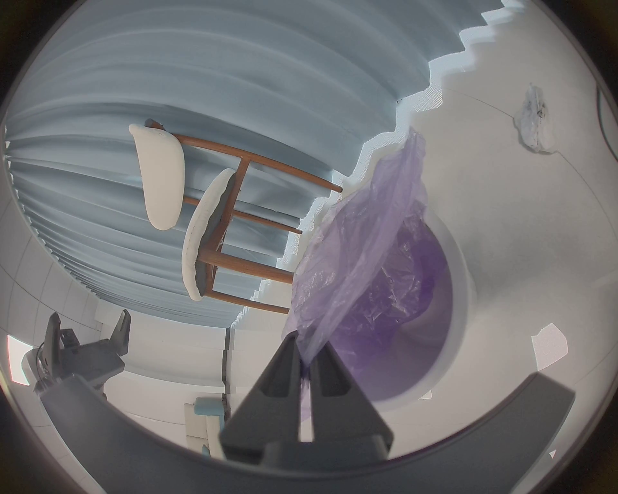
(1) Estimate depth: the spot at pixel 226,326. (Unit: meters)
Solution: That's 2.780 m.
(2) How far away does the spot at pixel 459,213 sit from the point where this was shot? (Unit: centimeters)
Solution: About 25.5 cm from the camera.
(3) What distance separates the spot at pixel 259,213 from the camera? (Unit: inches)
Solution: 30.6 in, roughly.
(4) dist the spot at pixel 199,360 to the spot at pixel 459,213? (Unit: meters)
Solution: approx 3.991 m
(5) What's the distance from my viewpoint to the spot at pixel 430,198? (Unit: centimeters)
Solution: I'd estimate 31.9 cm.
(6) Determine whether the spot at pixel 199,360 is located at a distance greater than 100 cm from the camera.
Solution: Yep
